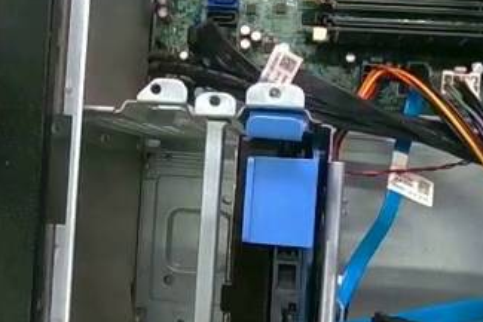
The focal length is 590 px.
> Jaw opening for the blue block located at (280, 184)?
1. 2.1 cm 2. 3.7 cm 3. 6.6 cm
1
